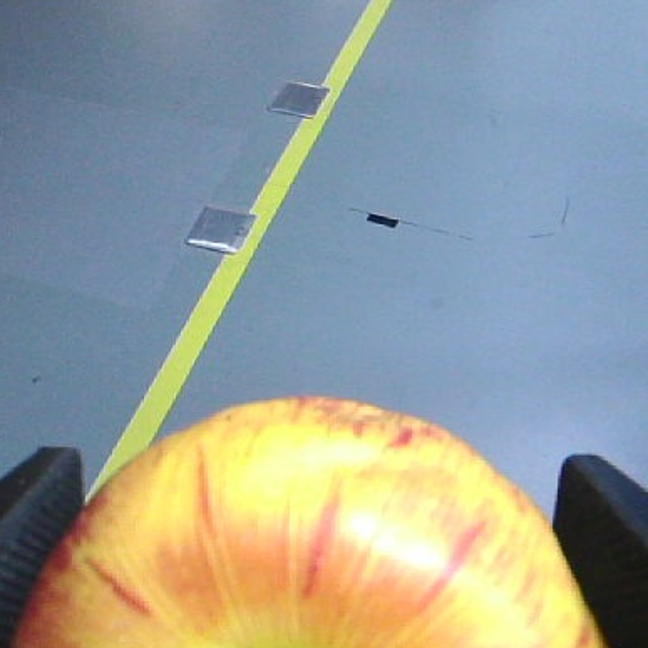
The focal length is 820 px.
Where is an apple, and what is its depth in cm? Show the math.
Position in the image: (305, 565)
Edge pixels: (46, 565), (565, 565)
Apparent size = 565 - 46 = 519 px
True size ≈ 6.2 cm
Distance = focal length · true size / apparent size = 820 · 6.2 / 519 = 9.8 cm
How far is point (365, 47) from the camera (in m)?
2.06
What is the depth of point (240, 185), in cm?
180.1
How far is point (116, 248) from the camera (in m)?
1.71
